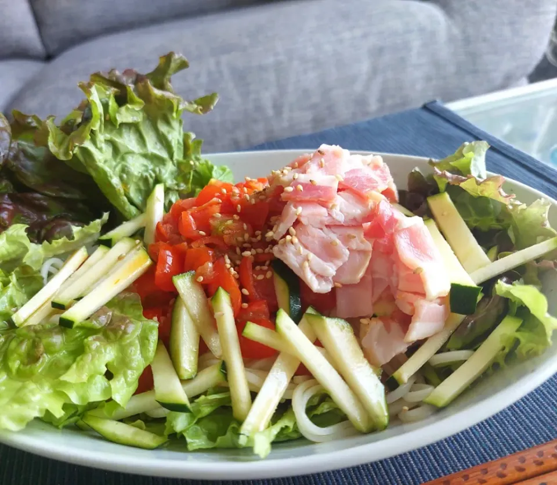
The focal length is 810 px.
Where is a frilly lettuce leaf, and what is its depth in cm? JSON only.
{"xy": [131, 135], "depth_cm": 36.8}
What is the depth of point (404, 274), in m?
0.285
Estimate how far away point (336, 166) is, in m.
0.315
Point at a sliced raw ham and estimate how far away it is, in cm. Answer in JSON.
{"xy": [421, 257], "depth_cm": 28.6}
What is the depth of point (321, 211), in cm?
29.9
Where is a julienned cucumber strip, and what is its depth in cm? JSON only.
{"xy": [232, 354], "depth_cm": 28.3}
